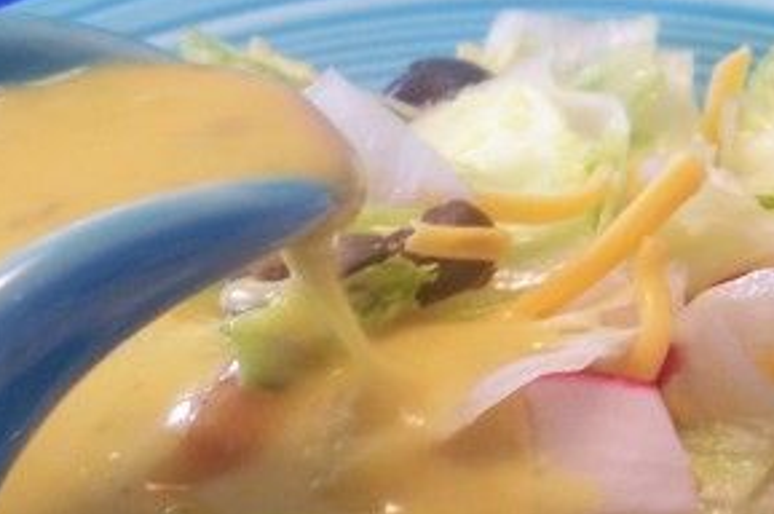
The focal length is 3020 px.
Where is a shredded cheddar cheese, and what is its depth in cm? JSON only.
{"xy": [617, 239], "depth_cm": 28.1}
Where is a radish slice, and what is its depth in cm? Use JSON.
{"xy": [611, 456], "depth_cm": 26.9}
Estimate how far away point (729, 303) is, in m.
0.280
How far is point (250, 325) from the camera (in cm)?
27.3
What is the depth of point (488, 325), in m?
0.279
